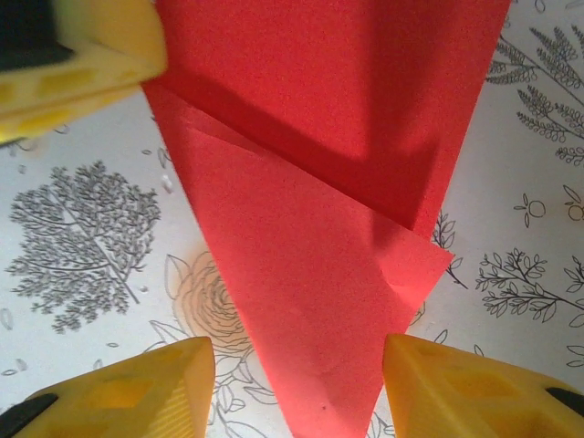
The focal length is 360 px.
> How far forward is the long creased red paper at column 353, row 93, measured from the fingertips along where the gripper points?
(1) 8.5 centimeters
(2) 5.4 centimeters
2
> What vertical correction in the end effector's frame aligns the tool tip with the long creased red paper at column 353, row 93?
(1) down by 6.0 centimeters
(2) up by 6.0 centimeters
2
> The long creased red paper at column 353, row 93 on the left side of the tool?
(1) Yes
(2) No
2
